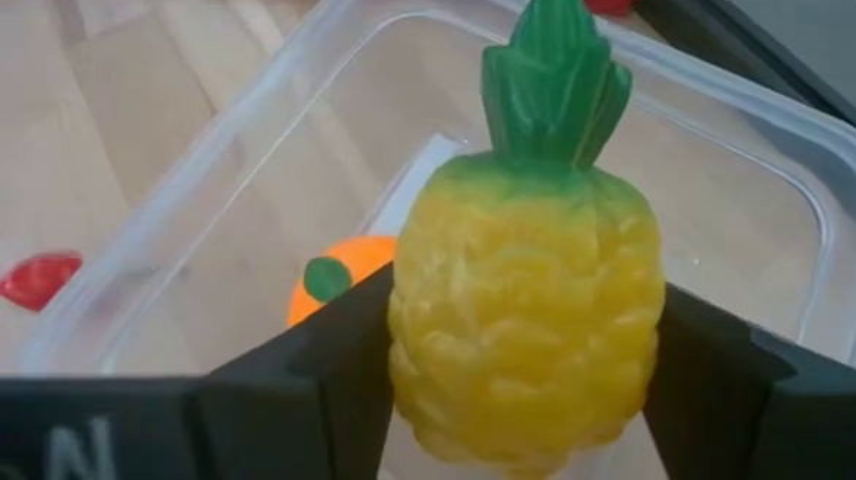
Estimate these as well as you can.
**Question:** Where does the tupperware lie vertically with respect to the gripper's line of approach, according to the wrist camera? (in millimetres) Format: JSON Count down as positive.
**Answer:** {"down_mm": -20}

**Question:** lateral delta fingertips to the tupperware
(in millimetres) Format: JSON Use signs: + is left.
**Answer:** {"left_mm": -87}

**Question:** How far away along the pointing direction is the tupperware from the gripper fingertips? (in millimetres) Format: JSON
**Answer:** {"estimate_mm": 30}

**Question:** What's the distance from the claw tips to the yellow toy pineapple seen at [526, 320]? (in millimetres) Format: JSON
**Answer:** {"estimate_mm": 41}

